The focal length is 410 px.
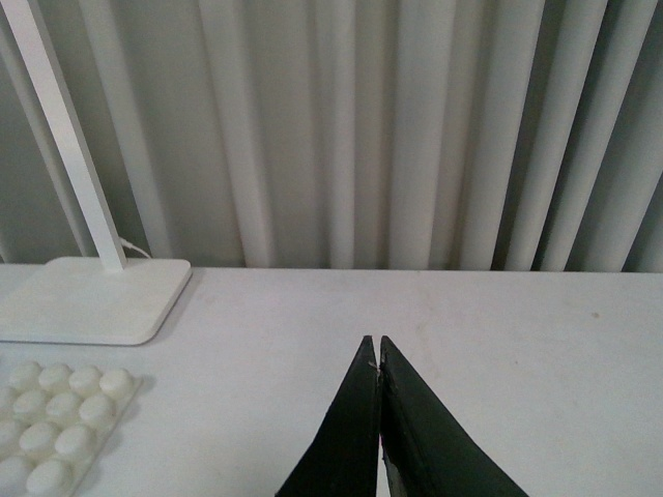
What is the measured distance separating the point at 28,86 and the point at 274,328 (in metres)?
0.43

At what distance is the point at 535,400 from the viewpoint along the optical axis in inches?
14.98

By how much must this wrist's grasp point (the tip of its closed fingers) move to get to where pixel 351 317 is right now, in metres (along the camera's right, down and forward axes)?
(0.015, 0.053, 0.390)

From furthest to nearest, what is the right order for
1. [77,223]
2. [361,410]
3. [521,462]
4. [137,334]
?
[77,223]
[137,334]
[521,462]
[361,410]

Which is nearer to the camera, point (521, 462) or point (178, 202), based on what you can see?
point (521, 462)

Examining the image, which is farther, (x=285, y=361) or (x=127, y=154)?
(x=127, y=154)

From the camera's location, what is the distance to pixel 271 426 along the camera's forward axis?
1.193ft

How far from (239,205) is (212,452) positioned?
0.35 metres

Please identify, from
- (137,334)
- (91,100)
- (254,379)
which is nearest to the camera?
(254,379)

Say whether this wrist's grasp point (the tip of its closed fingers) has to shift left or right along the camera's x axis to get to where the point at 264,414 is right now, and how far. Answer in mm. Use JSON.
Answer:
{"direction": "left", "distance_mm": 69}

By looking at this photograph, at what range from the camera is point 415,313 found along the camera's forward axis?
495 mm

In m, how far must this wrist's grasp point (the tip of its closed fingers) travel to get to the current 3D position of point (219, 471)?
0.29

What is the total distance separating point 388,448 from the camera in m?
0.08

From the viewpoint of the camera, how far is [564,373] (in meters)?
0.41

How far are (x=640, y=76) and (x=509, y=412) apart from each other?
1.349 ft

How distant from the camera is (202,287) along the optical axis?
549 millimetres

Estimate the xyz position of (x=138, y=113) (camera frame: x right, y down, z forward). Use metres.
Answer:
(-0.255, -0.185, 0.539)

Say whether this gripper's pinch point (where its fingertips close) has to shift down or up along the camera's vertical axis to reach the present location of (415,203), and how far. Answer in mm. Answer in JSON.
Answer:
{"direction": "up", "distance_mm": 90}

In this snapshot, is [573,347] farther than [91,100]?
No

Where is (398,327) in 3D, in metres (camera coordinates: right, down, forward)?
(0.076, 0.085, 0.474)

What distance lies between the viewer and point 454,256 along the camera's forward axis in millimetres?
637

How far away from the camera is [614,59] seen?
0.45 m

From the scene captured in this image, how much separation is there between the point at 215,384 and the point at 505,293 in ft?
1.19

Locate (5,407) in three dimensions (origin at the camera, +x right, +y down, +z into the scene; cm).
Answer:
(-28.5, 13.4, 35.7)

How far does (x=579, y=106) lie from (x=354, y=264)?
0.36 metres

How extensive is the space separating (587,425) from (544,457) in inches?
2.31

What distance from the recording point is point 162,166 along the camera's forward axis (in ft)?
1.94
